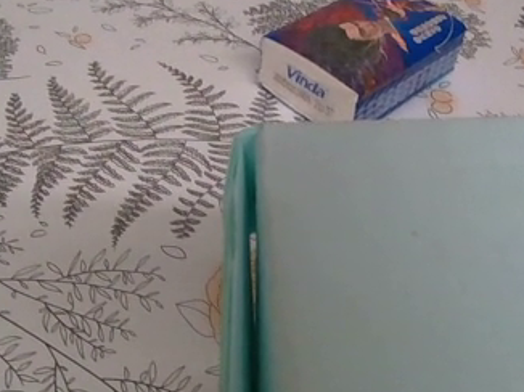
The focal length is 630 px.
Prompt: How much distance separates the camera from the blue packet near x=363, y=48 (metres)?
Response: 0.245 m

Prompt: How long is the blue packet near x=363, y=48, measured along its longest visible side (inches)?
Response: 3.3 in

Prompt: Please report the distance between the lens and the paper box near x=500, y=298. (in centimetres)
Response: 5.6 cm

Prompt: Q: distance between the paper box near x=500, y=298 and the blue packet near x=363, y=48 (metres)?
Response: 0.205 m

